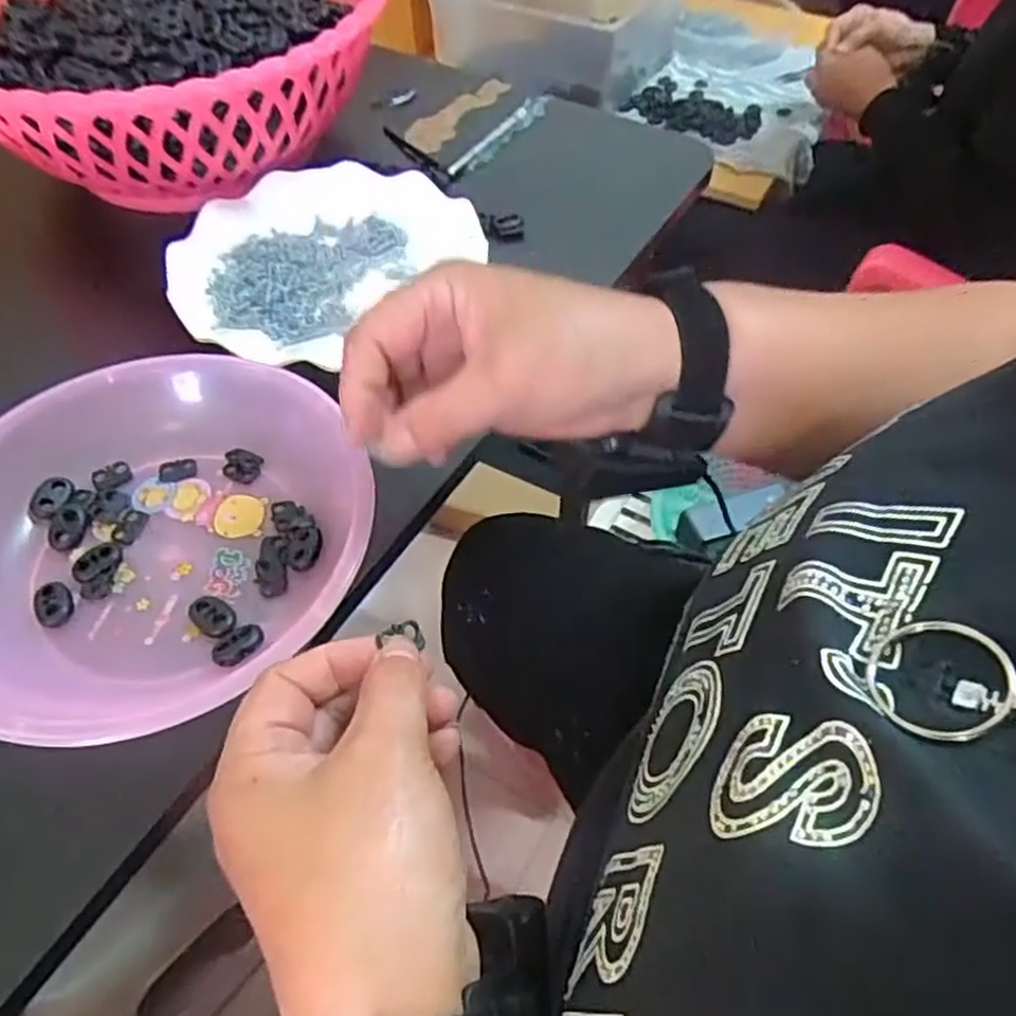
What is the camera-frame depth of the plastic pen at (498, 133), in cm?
57.0
